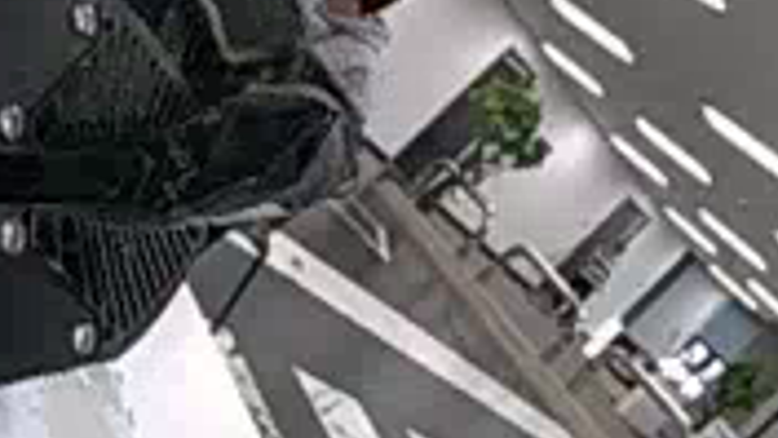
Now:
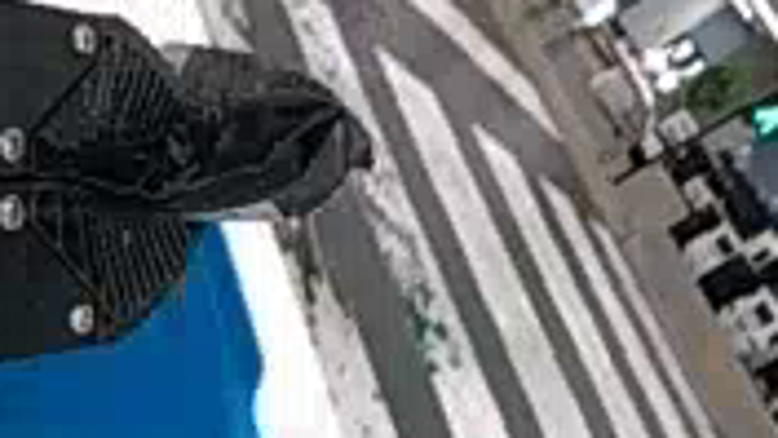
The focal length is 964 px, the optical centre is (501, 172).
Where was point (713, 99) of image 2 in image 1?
[744, 400]
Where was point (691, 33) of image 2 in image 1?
[701, 334]
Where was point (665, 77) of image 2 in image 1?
[687, 384]
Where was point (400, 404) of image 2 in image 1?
out of view
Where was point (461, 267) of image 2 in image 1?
out of view
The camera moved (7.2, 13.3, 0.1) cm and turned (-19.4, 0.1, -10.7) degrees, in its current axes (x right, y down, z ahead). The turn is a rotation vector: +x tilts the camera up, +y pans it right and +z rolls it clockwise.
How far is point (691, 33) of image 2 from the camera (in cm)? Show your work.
In image 1: (701, 334)
Lens distortion: small
With the camera's turn undone = (701, 334) rotated by (19.4, -0.1, 10.7) degrees = (695, 41)
Shift in y = 41 - 33 = 8 px, too small to triangulate
Depth ~ 841.8 cm
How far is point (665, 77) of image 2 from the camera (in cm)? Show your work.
In image 1: (687, 384)
Lens distortion: small
With the camera's turn undone = (687, 384) rotated by (19.4, -0.1, 10.7) degrees = (670, 86)
Shift in y = 86 - 77 = 9 px, too small to triangulate
Depth ~ 841.7 cm
